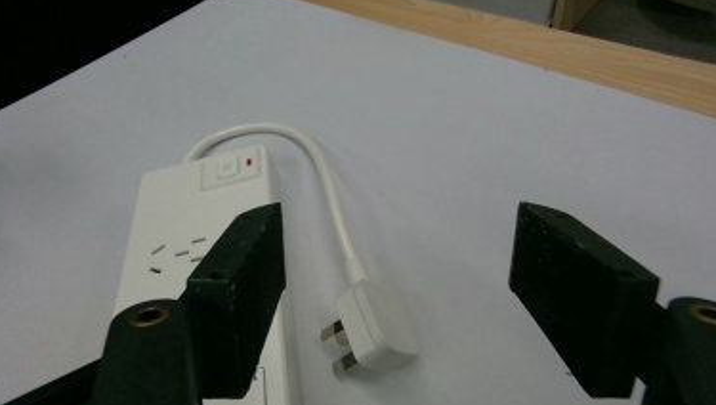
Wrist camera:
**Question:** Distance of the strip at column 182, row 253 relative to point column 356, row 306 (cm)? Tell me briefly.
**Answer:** Straight line: 11 centimeters.

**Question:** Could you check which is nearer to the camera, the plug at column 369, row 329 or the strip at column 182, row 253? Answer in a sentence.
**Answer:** The plug is closer.

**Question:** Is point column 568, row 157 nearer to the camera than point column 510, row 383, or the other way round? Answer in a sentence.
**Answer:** Point column 510, row 383 is nearer.

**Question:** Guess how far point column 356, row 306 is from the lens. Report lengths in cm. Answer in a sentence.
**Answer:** Its depth is about 18 centimeters.

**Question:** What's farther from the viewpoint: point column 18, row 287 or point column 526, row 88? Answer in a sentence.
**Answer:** I think point column 526, row 88.

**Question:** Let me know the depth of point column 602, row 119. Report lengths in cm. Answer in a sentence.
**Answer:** I'd say 28 centimeters.

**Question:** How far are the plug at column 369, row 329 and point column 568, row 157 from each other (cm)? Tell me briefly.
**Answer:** Just about 18 centimeters.

